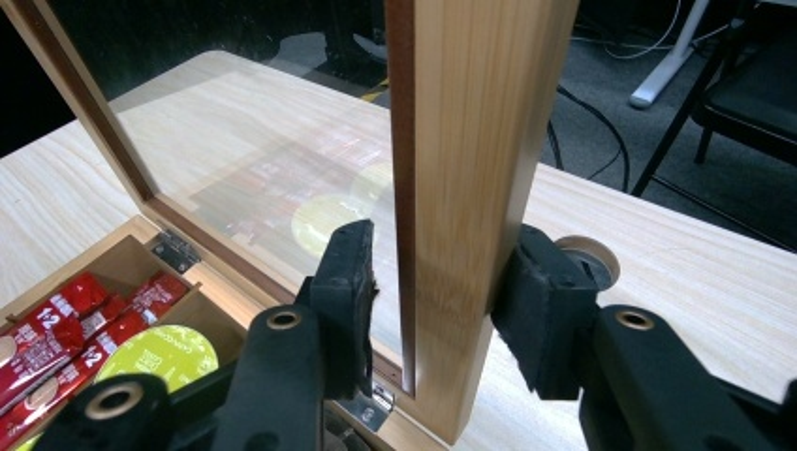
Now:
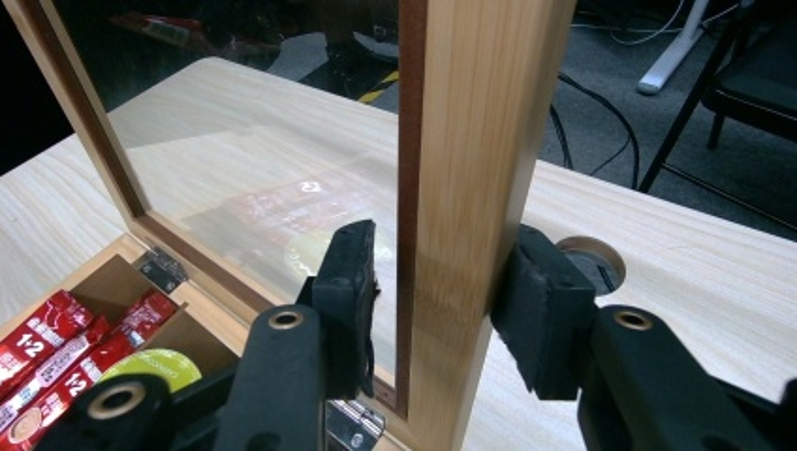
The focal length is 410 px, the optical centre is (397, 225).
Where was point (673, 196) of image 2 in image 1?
[663, 204]
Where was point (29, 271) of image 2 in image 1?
[31, 252]
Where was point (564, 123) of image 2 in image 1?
[558, 132]
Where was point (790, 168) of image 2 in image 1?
[772, 185]
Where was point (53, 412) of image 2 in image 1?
[69, 382]
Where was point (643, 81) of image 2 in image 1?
[635, 95]
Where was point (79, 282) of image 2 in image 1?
[93, 260]
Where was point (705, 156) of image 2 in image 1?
[692, 170]
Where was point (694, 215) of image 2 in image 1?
[685, 219]
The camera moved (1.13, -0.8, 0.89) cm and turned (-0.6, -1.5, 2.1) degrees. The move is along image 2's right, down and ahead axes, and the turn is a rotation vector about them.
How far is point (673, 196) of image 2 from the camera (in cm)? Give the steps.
In image 1: (663, 204)
Lens distortion: small
With the camera's turn undone = (663, 204) rotated by (0.6, 1.5, -2.1) degrees = (678, 189)
Parallax in y = 189 - 196 = -7 px, too small to triangulate
Estimated depth ≈ 108.0 cm
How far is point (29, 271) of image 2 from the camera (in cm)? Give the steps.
In image 1: (31, 252)
Lens distortion: small
With the camera's turn undone = (31, 252) rotated by (0.6, 1.5, -2.1) degrees = (51, 260)
Parallax in x = 51 - 29 = 22 px
Pixels from centre = 51 - 397 = -346 px
Depth = (focal length · move right - pixels from centre · move ahead) / parallax = (410 · 1.13 - (-346) · 0.89) / 22 = (463.3 - (-307.94)) / 22 = 771.24 / 22 = 35.1 cm
